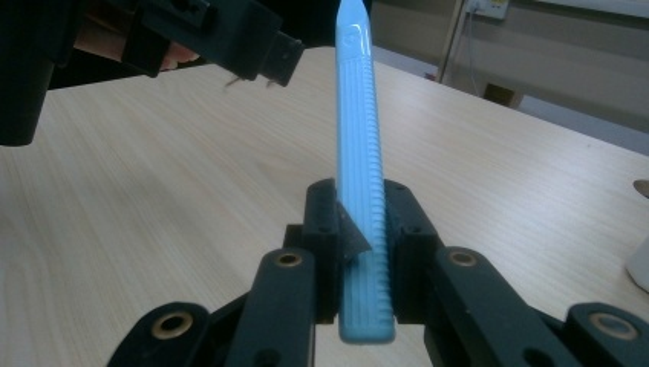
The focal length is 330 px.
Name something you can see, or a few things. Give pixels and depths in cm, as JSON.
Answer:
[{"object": "long light-blue plastic toothbrush", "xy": [360, 167], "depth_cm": 9.3}]

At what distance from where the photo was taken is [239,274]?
20.5 cm

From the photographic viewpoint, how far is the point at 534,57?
1.400m

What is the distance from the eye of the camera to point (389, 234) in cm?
8.2

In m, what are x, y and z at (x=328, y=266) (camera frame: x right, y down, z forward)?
(0.001, 0.018, 0.074)

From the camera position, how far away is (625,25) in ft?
3.874

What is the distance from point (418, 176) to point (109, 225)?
25.0 cm

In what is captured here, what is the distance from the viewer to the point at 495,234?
0.248 m

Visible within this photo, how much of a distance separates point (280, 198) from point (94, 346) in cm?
14.8

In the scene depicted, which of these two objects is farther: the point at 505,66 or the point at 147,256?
the point at 505,66

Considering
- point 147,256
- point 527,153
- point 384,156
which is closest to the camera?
point 147,256

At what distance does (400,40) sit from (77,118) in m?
1.745

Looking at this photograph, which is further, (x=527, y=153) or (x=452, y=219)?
(x=527, y=153)

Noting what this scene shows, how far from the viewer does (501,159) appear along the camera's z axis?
0.341 metres

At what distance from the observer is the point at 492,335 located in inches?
1.89

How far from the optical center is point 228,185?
275mm

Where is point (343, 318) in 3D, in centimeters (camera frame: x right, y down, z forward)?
(0.5, 3.1, 7.6)

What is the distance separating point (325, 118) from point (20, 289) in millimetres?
298
